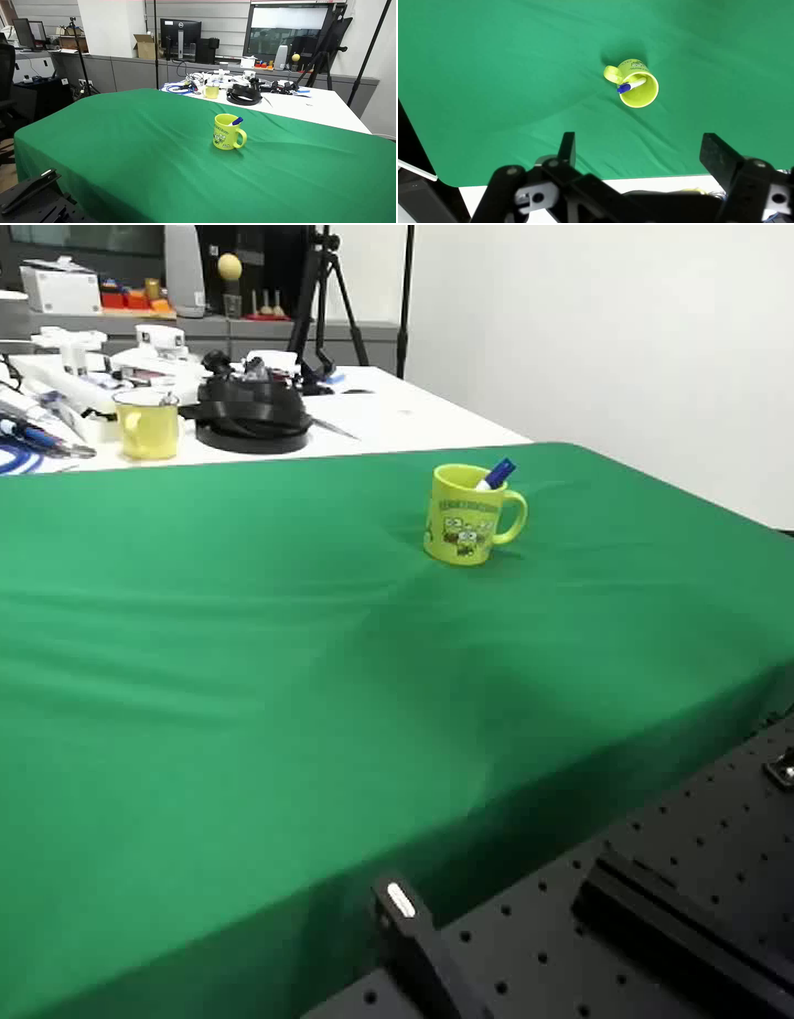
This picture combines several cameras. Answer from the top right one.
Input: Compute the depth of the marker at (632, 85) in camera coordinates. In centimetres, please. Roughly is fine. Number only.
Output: 52
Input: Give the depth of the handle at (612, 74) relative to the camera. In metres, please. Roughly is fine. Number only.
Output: 0.52
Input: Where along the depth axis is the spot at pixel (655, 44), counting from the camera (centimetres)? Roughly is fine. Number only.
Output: 56
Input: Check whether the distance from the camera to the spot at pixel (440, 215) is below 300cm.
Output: Yes
